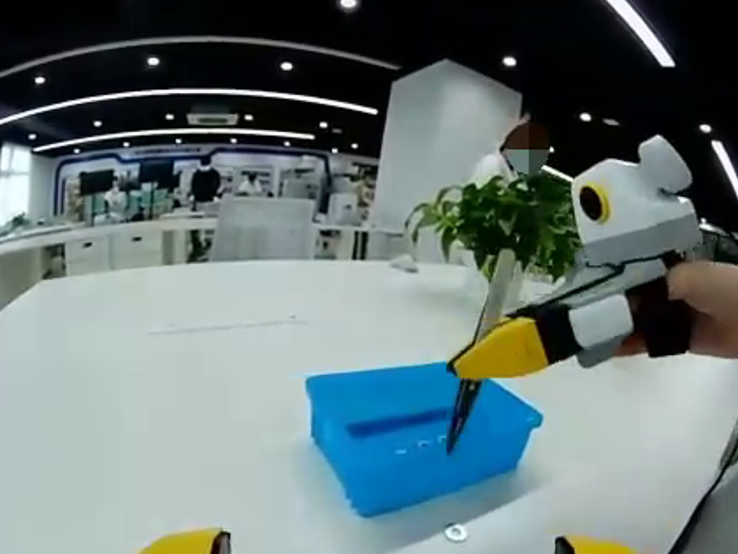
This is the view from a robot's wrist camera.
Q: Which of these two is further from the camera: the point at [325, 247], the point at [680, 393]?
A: point at [325, 247]
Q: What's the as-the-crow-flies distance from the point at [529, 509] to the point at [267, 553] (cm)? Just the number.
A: 19.6
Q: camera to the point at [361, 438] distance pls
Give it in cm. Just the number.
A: 29.7
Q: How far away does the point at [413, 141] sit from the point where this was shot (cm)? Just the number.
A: 339.2
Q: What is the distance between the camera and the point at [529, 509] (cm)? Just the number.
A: 22.3
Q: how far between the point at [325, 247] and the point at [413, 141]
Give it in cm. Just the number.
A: 142.4
